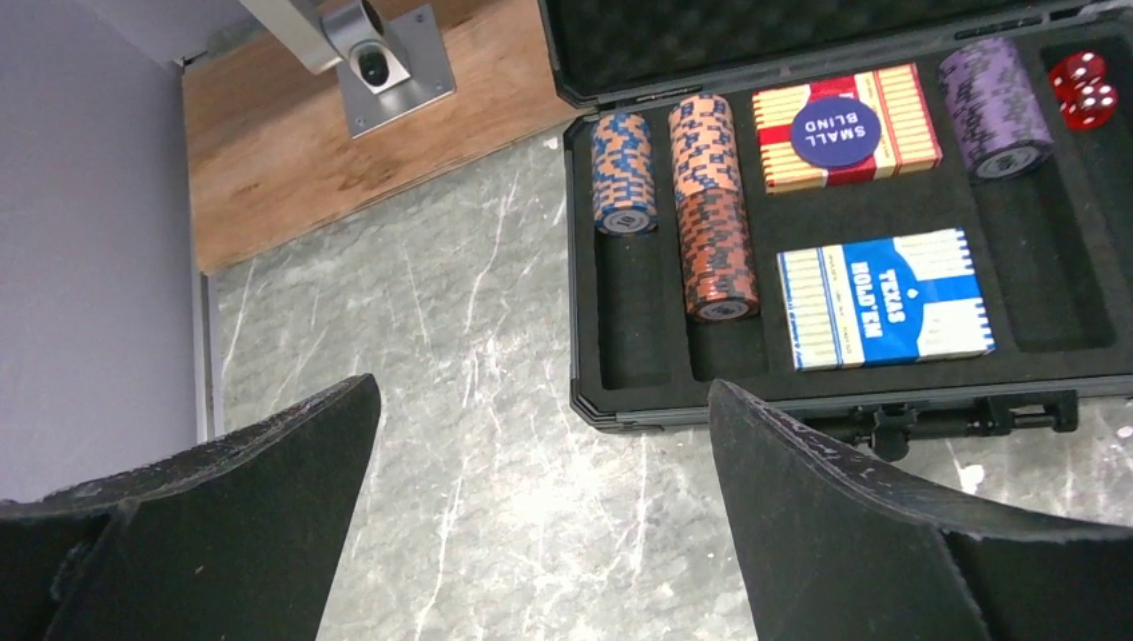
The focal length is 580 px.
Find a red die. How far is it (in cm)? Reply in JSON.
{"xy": [1092, 107], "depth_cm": 30.8}
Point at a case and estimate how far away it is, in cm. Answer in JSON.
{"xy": [643, 54], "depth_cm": 38.2}
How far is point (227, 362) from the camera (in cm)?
48.7
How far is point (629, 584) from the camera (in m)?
0.360
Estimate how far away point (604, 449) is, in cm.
38.4
